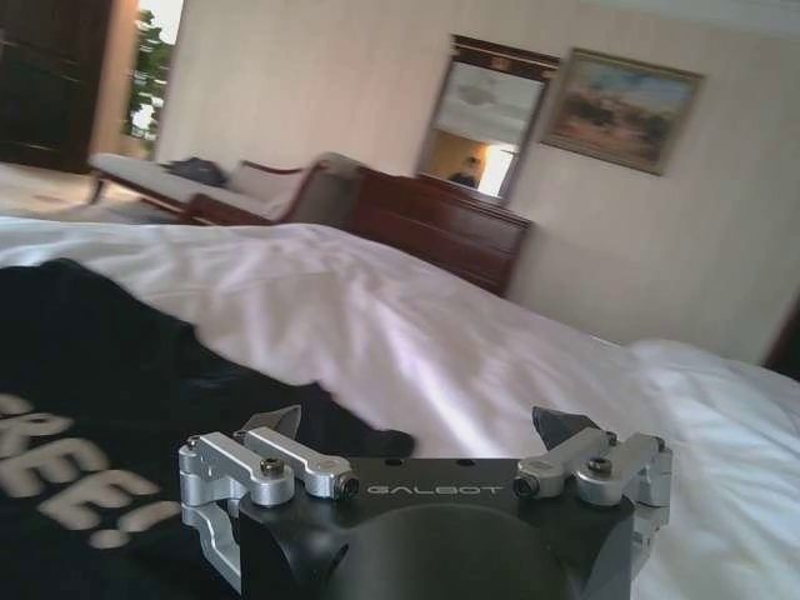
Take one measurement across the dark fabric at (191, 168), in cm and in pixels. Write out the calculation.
Physical size ≈ 40.9 cm
Edges: (173, 162), (226, 179)
Size in the image = √((226 − 173)² + (179 − 162)²) = 56 px
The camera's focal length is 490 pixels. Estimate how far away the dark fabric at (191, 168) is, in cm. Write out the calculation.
Depth = focal length × physical size / size in the image = 490 × 40.9 / 56 = 357.9 cm
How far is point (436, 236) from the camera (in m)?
3.028
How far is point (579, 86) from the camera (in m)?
3.083
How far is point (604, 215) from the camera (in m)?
3.140
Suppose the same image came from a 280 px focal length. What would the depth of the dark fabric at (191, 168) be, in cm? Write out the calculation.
Depth = focal length × physical size / size in the image = 280 × 40.9 / 56 = 204.5 cm
